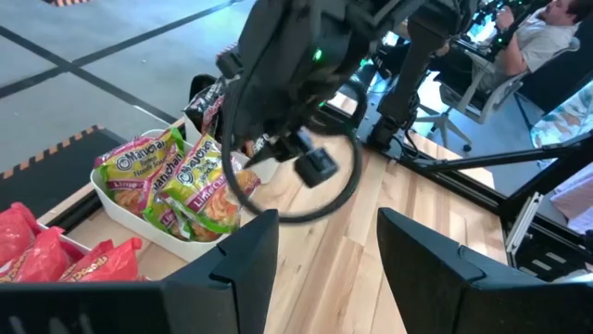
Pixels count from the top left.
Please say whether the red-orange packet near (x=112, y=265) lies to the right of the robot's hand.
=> no
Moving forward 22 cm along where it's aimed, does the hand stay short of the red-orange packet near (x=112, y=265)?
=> no
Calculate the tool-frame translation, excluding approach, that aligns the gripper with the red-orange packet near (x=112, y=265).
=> 18.3 cm to the left, 12.1 cm down
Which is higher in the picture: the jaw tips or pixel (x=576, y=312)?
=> the jaw tips
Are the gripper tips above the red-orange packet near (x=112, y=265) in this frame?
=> yes
